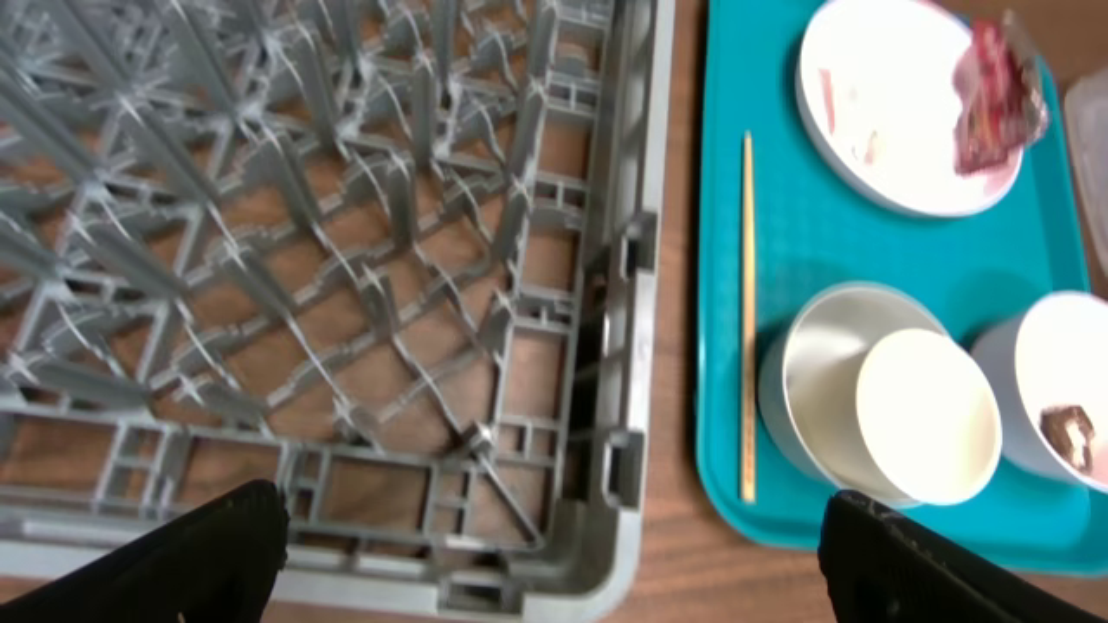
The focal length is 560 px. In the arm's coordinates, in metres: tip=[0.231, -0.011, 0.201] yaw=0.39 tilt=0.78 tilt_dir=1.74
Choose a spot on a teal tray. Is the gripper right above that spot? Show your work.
Teal tray: pixel (979, 265)
Spot straight below the gripper: (466, 493)
Offset right in the picture ≈ 0.359 m
Offset up in the picture ≈ 0.160 m
Picture right, in the arm's axes = (cos(yaw), sin(yaw)) = (cos(0.39), sin(0.39)) = (0.925, 0.380)
Picture up, in the arm's axes = (-sin(yaw), cos(yaw)) = (-0.380, 0.925)
Move = offset right × picture right + offset up × picture up = 0.359 × (0.925, 0.380) + 0.160 × (-0.380, 0.925) = (0.271, 0.284) m
Target = tip + move = (0.231, -0.011) + (0.271, 0.284) = (0.502, 0.273) m
Distance to move = √(0.271² + 0.284²) = 0.393 m
Lined up (within 0.02 m)? 0.393 ≥ 0.02, so no
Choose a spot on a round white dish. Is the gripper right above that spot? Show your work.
Round white dish: pixel (1041, 355)
Spot straight below the gripper: (466, 493)
Offset right in the picture ≈ 0.374 m
Offset up in the picture ≈ 0.091 m
Picture right, in the arm's axes = (cos(yaw), sin(yaw)) = (cos(0.39), sin(0.39)) = (0.925, 0.380)
Picture up, in the arm's axes = (-sin(yaw), cos(yaw)) = (-0.380, 0.925)
Move = offset right × picture right + offset up × picture up = 0.374 × (0.925, 0.380) + 0.091 × (-0.380, 0.925) = (0.311, 0.226) m
Target = tip + move = (0.231, -0.011) + (0.311, 0.226) = (0.542, 0.215) m
Distance to move = √(0.311² + 0.226²) = 0.384 m
Lined up (within 0.02 m)? 0.384 ≥ 0.02, so no
